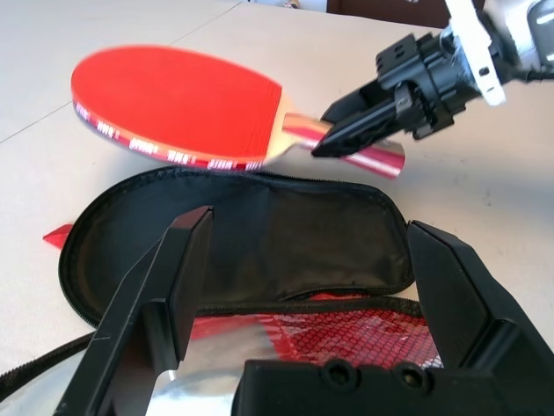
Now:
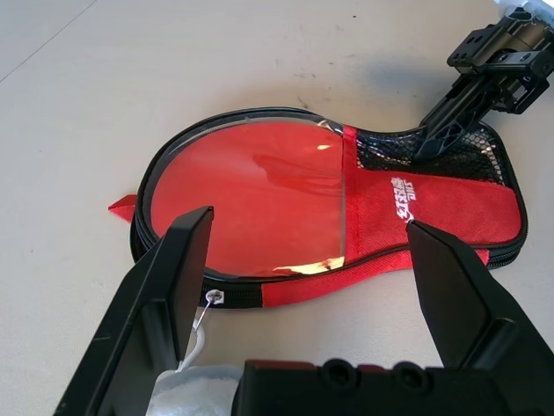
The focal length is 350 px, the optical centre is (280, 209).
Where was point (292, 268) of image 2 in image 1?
hidden
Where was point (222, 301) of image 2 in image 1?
hidden
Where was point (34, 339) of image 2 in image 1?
out of view
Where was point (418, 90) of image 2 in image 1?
hidden
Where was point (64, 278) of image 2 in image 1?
out of view
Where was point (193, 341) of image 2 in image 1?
hidden
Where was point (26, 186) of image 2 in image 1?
out of view
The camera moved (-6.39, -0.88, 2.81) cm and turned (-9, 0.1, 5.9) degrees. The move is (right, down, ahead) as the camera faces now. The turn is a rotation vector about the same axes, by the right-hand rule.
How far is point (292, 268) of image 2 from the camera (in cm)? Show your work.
Same point in image 1: hidden, so can't triangulate
Depth by eye: about 22.4 cm
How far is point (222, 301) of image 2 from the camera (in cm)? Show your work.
Same point in image 1: hidden, so can't triangulate
Depth by eye: about 21.5 cm
